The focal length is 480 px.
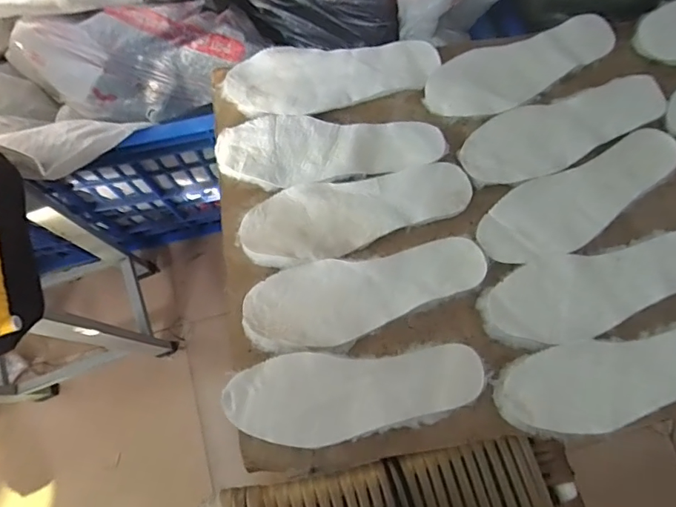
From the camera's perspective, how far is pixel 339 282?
504mm

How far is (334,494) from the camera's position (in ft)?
1.605

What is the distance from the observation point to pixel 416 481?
0.496 meters

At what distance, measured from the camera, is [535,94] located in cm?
56.5

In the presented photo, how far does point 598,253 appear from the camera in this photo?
522mm

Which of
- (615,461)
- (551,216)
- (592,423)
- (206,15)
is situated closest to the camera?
(592,423)

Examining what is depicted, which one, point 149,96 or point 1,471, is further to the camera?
point 1,471

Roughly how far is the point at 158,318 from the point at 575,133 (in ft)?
3.078

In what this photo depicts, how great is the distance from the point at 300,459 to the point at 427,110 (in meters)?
0.424

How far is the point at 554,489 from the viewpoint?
1.670 feet

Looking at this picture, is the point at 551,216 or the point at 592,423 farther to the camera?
the point at 551,216

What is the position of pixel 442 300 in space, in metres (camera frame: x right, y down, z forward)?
(0.111, 0.050, 0.505)

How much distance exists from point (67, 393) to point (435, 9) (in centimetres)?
105.6

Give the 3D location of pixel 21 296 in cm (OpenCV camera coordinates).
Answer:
(-37.3, 5.1, 56.0)

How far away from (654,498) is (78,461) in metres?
1.273

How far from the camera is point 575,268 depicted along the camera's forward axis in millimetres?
510

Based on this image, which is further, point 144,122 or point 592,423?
point 144,122

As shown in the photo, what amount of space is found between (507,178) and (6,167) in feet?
2.015

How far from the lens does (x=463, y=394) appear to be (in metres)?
0.482

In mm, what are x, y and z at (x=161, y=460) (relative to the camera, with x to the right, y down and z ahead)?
(-385, 451, 1035)

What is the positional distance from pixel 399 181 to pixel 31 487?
3.409 feet

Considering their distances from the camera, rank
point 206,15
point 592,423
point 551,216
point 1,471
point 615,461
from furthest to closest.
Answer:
point 615,461 → point 1,471 → point 206,15 → point 551,216 → point 592,423

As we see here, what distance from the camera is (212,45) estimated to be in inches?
25.03
